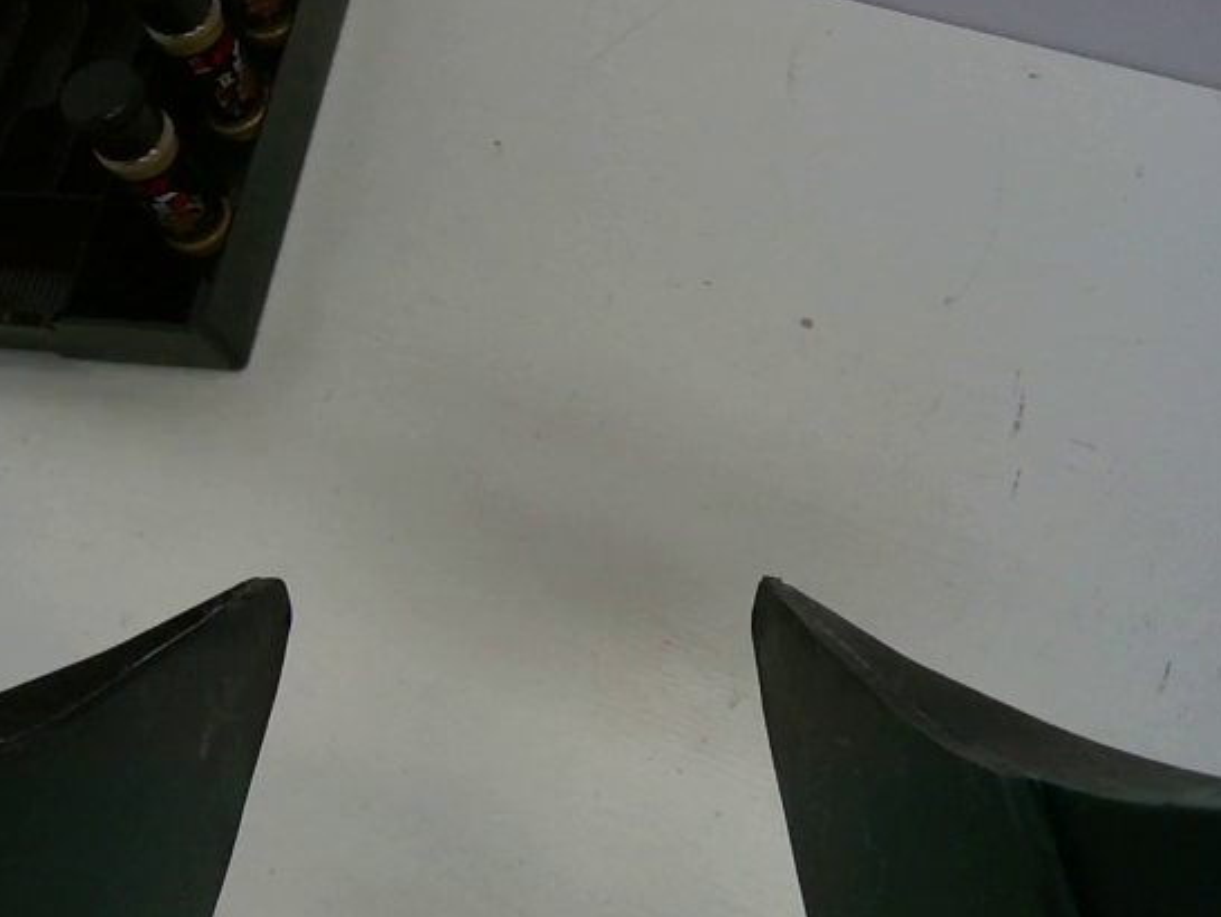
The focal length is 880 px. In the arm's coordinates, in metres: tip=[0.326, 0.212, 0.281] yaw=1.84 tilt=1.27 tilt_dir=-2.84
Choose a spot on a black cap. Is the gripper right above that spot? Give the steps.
Black cap: at (103, 99)
Where the gripper would land: (603, 760)
Error right in the image ≈ -0.220 m
Error up in the image ≈ 0.283 m
Image right, in the arm's axes = (cos(yaw), sin(yaw)) = (cos(1.84), sin(1.84)) = (-0.266, 0.964)
Image up, in the arm's axes = (-sin(yaw), cos(yaw)) = (-0.964, -0.266)
Move = error right × image right + error up × image up = -0.220 × (-0.266, 0.964) + 0.283 × (-0.964, -0.266) = (-0.214, -0.287) m
New position = tip + move = (0.326, 0.212) + (-0.214, -0.287) = (0.112, -0.075) m
Length of the move = √((-0.214)² + (-0.287)²) = 0.358 m
Lined up (within 0.02 m)? 0.358 ≥ 0.02, so no
